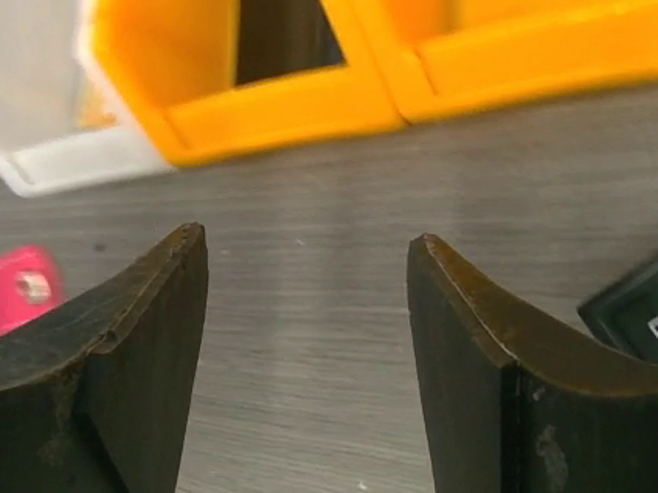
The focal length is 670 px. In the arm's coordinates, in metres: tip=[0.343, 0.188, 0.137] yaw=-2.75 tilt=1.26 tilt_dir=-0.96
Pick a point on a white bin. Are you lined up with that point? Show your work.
White bin: pixel (16, 78)
Going straight down, the gripper lands at: (500, 303)
Offset right in the image ≈ -0.248 m
Offset up in the image ≈ 0.135 m
Image right, in the arm's axes = (cos(yaw), sin(yaw)) = (cos(-2.75), sin(-2.75)) = (-0.924, -0.382)
Image up, in the arm's axes = (-sin(yaw), cos(yaw)) = (0.382, -0.924)
Move = offset right × image right + offset up × image up = -0.248 × (-0.924, -0.382) + 0.135 × (0.382, -0.924) = (0.281, -0.030) m
Target = tip + move = (0.343, 0.188) + (0.281, -0.030) = (0.624, 0.158) m
Length of the move = √(0.281² + (-0.030)²) = 0.283 m
Lined up (within 0.02 m)? 0.283 ≥ 0.02, so no
